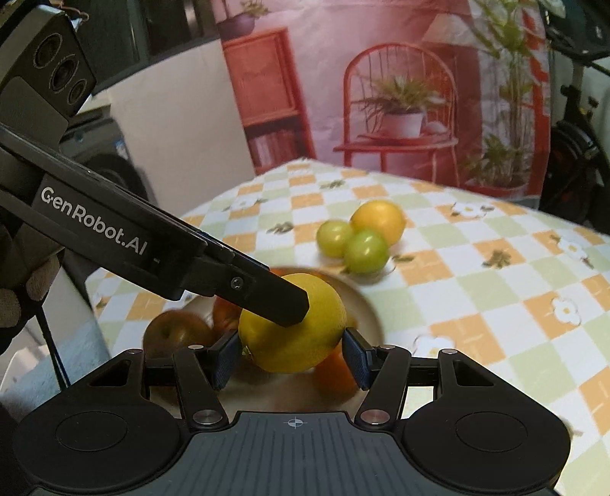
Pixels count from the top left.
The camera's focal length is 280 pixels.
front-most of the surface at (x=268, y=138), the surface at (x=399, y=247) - The surface at (x=399, y=247)
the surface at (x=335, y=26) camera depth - 62.5 cm
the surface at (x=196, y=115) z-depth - 106.7 cm
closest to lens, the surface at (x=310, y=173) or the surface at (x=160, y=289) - The surface at (x=160, y=289)
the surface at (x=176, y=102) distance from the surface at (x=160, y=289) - 129.2 cm
